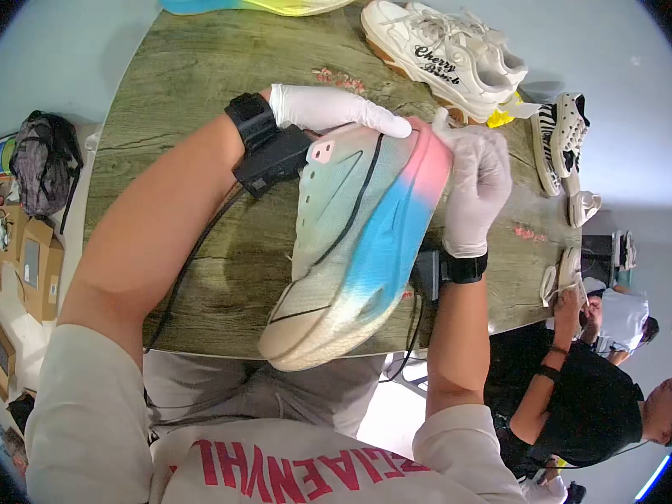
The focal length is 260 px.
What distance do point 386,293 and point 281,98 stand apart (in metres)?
0.191

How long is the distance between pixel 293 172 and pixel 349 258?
0.301ft

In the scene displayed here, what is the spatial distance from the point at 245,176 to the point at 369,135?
11.5 cm

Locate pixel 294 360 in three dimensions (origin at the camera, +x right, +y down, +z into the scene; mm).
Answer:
(-32, 83, 184)

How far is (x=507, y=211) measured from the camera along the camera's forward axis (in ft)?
1.312

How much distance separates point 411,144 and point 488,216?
4.47 inches

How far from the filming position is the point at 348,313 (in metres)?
0.185

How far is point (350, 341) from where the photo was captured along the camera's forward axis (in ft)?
0.598

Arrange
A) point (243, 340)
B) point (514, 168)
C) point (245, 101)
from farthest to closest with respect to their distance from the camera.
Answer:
point (514, 168) → point (243, 340) → point (245, 101)

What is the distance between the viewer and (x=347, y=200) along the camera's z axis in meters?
0.204

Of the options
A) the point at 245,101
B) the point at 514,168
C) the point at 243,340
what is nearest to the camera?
the point at 245,101

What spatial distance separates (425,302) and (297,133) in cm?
25.6

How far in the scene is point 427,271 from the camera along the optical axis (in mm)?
301

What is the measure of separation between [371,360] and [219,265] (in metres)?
0.318

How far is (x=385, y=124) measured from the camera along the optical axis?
0.662 ft

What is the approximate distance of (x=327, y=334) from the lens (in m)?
0.182

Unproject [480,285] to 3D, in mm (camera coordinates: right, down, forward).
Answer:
(188, 44, 297)

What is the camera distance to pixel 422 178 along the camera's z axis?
0.743 feet

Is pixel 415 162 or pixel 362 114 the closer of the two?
pixel 362 114

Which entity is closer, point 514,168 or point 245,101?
point 245,101

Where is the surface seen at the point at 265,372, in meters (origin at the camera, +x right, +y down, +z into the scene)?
(-0.117, 0.202, 0.388)

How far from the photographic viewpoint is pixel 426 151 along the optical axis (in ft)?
0.743
